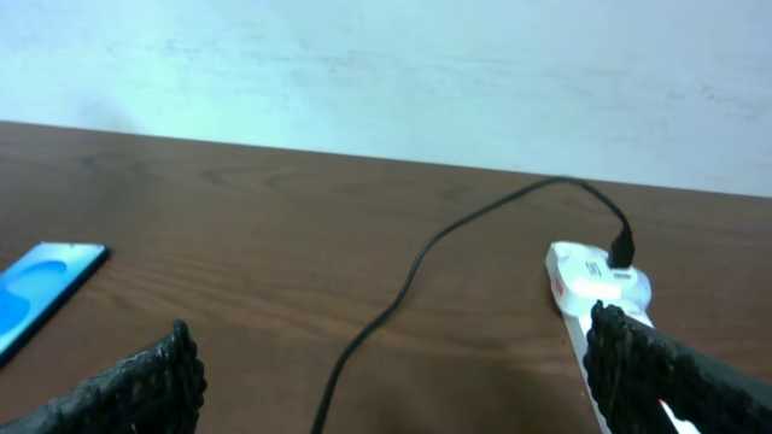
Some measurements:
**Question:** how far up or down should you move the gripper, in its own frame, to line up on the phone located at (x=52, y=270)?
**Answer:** 125 millimetres down

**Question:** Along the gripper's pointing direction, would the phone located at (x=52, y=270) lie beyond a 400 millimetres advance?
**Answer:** no

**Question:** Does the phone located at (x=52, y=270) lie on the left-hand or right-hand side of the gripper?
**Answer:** left

